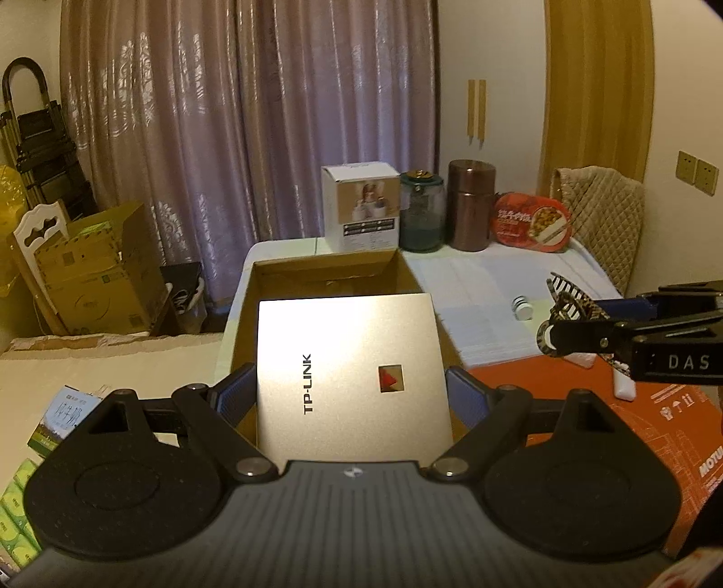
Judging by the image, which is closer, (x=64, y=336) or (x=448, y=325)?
(x=448, y=325)

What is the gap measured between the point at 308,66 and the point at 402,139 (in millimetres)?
565

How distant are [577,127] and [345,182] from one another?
0.684 metres

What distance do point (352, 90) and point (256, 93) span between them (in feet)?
1.379

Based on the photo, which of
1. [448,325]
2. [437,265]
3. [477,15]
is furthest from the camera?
[477,15]

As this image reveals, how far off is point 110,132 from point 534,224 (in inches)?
71.99

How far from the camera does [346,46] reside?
121.1 centimetres

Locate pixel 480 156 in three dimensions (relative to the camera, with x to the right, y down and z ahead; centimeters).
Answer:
(45.8, -47.2, 109.7)

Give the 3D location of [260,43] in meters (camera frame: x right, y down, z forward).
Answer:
(-0.394, -1.032, 1.118)

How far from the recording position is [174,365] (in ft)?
2.746

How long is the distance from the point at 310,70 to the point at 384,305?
4.894 ft

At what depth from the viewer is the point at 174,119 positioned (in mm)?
1276

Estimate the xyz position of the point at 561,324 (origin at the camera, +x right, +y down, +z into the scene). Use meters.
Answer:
(0.118, 0.021, 0.165)

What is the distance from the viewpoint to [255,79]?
1.171 m

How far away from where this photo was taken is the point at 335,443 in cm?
13.0

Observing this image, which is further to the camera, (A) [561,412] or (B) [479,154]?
(B) [479,154]

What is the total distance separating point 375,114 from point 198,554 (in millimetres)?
1572

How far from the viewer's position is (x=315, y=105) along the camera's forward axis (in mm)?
1362

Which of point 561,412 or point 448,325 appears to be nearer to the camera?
point 561,412

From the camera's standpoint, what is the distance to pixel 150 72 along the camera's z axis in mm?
1104

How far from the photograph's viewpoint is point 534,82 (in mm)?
692

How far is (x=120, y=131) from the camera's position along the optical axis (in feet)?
4.057

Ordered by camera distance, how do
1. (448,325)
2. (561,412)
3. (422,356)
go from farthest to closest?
(448,325) → (422,356) → (561,412)
